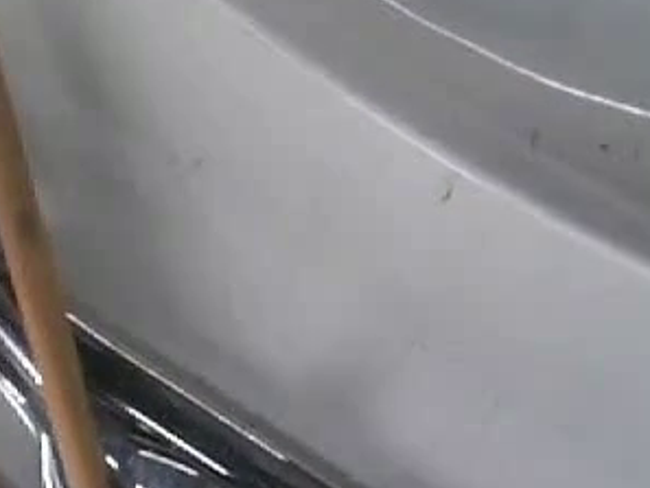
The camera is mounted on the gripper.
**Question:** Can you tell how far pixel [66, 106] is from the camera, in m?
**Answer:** 0.179 meters

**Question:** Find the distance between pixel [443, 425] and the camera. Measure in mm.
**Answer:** 190 millimeters

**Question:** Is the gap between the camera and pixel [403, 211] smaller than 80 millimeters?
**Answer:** nope

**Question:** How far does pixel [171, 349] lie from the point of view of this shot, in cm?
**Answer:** 18.1 centimeters

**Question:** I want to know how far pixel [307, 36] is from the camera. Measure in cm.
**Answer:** 18.7 centimeters

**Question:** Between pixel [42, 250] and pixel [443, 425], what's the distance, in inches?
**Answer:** 3.0 inches

